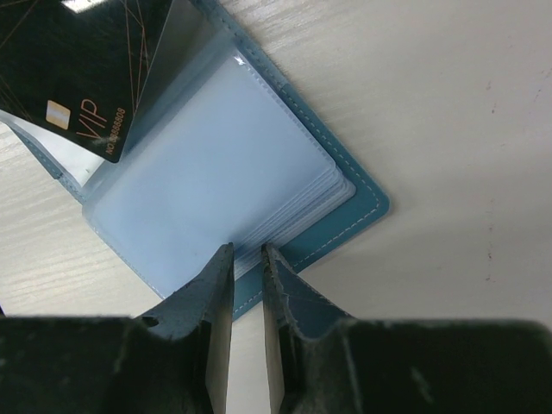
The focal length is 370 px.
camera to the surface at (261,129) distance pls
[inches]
5.3
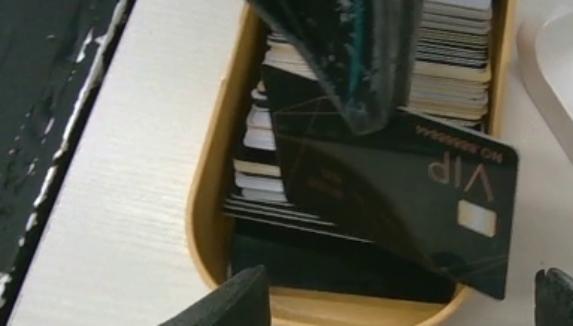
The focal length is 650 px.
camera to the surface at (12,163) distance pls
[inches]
11.3
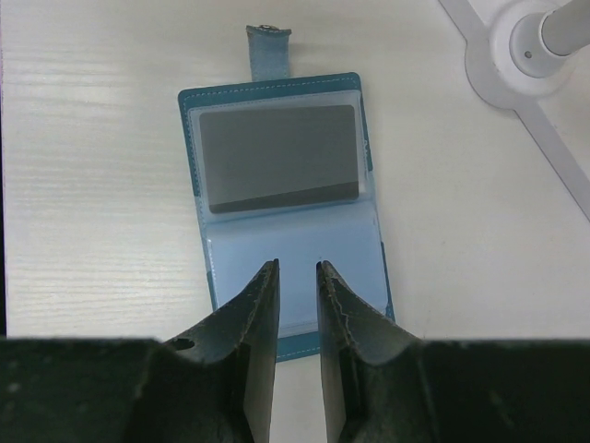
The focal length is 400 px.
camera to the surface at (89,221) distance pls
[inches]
8.5
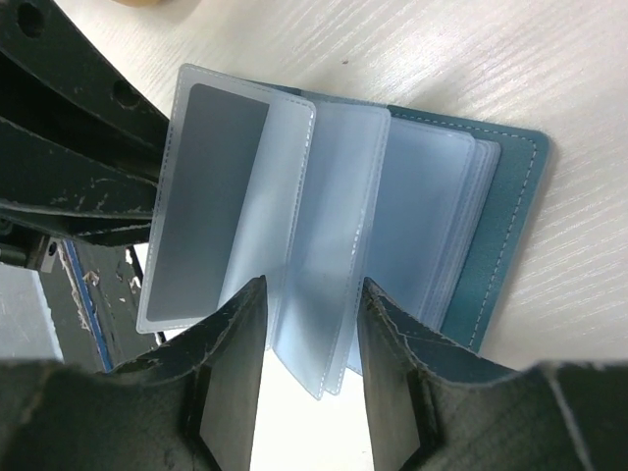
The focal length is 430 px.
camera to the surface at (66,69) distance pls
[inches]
4.5
